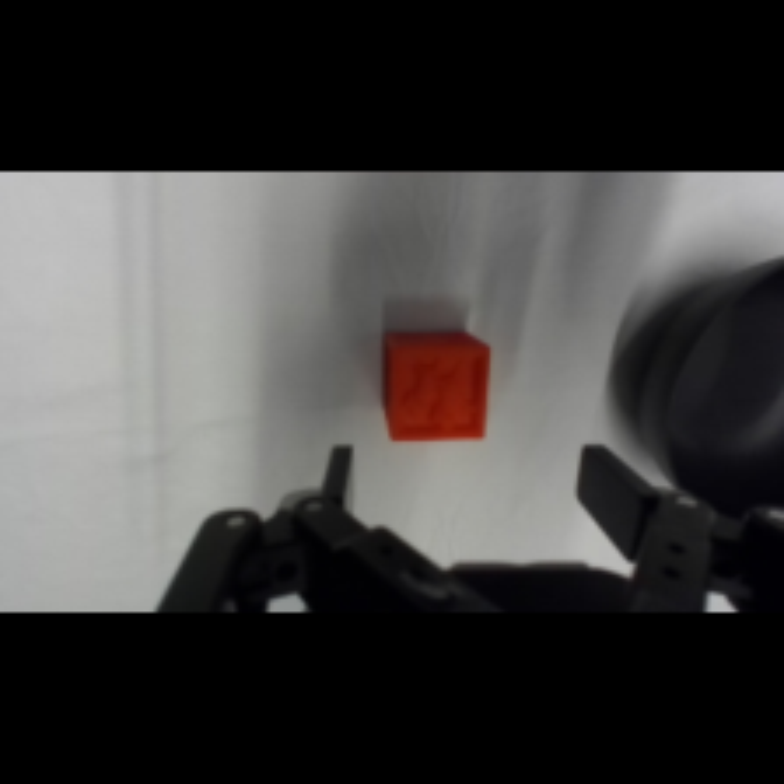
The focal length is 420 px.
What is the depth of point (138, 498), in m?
0.29
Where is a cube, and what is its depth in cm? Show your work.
Location: (435, 386)
Endpoints: (386, 386), (488, 386)
Size in pixels = 488 - 386 = 102 px
Physical size ≈ 5.6 cm
Depth = focal length * physical size / size in pixels = 420 * 5.6 / 102 = 23.1 cm
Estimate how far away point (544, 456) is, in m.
0.30
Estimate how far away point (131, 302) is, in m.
0.25
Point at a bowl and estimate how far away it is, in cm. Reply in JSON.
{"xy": [708, 376], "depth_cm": 29.1}
